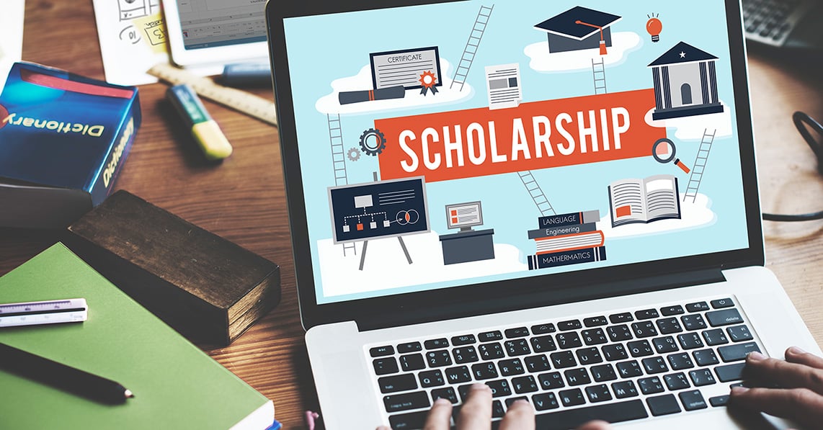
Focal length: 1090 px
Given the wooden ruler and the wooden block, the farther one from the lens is the wooden ruler.
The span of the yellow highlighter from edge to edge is 2 centimeters.
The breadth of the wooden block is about 7 centimeters.
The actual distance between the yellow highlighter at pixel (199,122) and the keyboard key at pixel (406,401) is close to 35 centimeters.
